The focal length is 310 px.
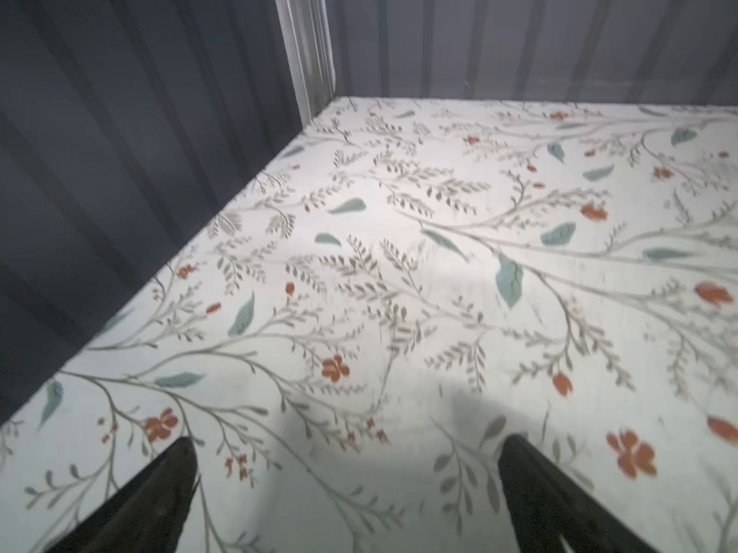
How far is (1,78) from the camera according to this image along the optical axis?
0.546 ft

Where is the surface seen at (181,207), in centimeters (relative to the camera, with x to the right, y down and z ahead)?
(-18.7, -6.4, 29.7)

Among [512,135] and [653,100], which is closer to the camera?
[512,135]

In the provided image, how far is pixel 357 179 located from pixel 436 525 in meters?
0.23

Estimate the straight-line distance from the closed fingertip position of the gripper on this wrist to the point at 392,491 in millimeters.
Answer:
48

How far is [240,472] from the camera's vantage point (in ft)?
0.44

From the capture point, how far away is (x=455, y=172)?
0.899 feet

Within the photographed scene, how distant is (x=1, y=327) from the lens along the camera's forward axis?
186 millimetres

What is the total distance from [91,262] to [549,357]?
31.8 cm

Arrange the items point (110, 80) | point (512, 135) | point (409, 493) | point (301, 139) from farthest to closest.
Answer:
point (301, 139) > point (512, 135) > point (110, 80) > point (409, 493)

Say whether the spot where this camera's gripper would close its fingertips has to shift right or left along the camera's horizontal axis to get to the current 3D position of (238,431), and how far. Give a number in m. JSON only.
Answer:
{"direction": "left", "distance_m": 0.055}

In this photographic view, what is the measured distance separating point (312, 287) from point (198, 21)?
0.881 ft

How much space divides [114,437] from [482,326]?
19.7cm

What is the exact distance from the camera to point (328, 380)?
15.8 cm

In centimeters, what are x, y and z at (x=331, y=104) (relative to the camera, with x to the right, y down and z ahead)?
(-4.9, -20.7, 39.7)

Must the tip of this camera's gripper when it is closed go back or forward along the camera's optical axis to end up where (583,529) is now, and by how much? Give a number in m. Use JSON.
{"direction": "back", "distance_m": 0.028}

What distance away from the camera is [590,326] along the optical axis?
169 mm

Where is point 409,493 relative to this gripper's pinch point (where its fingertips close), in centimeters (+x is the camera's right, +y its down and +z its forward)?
(2.3, 3.0, 3.2)

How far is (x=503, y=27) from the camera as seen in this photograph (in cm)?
35.4

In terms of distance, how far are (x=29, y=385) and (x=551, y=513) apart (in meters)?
0.32

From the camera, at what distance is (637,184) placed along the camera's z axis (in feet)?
0.79

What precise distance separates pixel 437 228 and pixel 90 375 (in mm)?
235

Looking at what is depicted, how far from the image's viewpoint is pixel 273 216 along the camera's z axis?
0.25m

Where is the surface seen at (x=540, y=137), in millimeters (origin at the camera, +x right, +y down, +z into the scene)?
(158, -121, 299)

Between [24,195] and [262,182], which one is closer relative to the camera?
[24,195]

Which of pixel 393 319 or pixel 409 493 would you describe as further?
pixel 393 319

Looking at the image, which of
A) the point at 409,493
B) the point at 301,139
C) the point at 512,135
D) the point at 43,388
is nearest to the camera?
the point at 409,493
